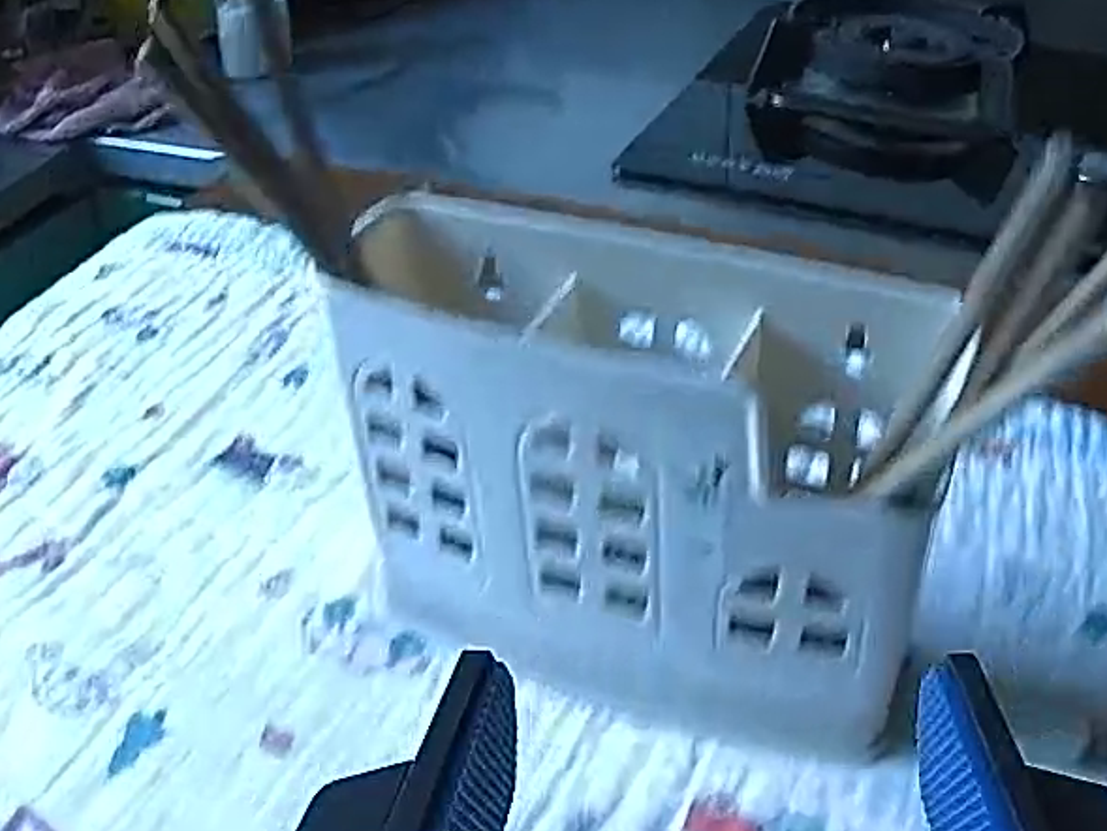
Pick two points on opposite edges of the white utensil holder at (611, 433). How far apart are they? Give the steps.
Actual size ≈ 15.3 cm
Edges: (571, 688), (661, 234)
Size in pixels = √((661 − 571)² + (688 − 234)²) = 463 px
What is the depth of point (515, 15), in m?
1.040
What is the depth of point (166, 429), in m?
0.498
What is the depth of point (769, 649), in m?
0.348
